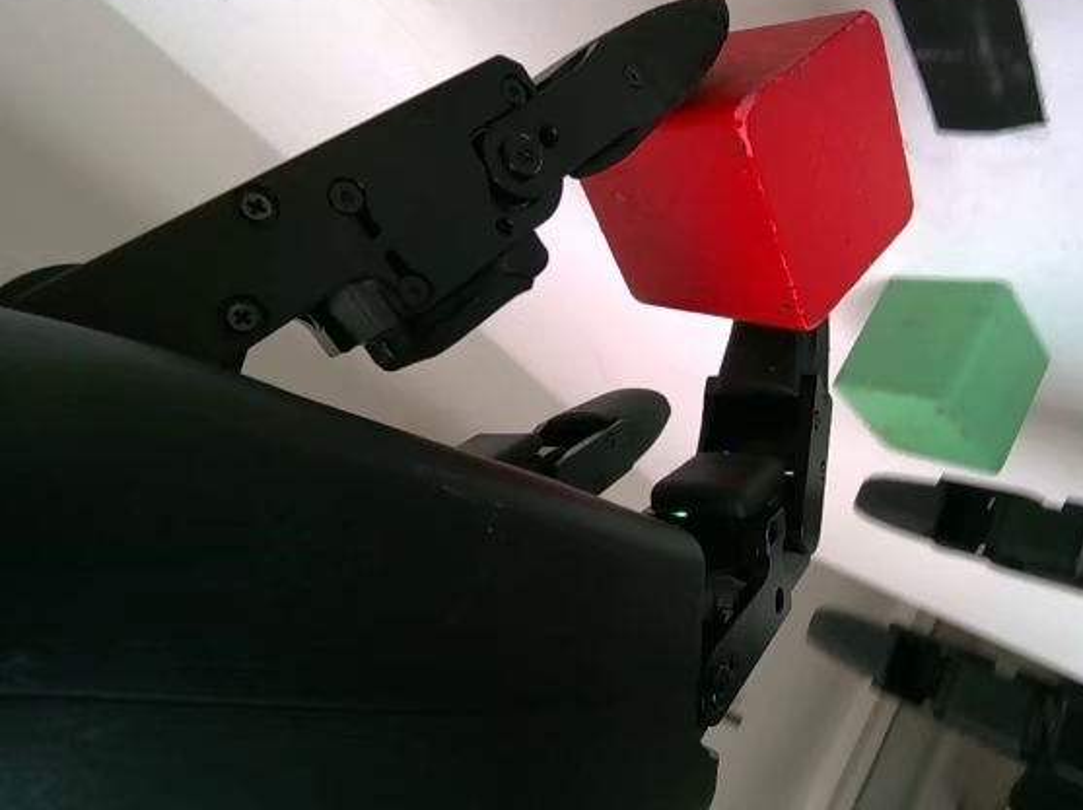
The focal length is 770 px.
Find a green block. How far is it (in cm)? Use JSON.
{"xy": [947, 362], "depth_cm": 24.8}
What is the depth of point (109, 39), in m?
0.565
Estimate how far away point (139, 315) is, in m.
0.067
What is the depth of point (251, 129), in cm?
62.8
